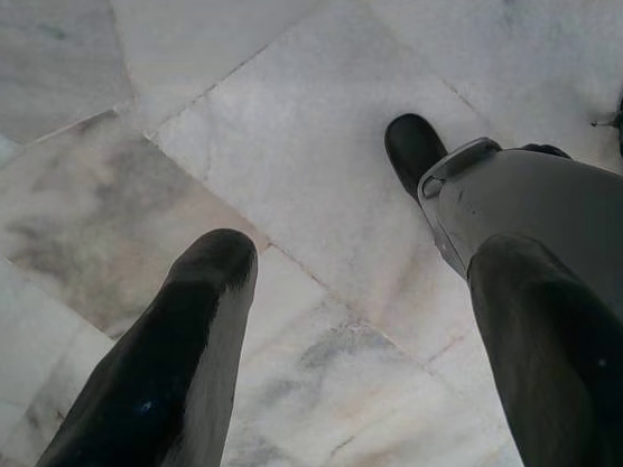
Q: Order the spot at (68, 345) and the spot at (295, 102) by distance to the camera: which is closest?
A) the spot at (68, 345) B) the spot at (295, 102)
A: B
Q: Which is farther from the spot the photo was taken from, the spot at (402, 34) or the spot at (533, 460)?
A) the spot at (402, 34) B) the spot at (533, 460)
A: A
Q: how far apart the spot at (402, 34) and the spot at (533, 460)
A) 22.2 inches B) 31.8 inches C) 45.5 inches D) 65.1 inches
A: A
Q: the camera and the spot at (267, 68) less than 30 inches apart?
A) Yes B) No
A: A
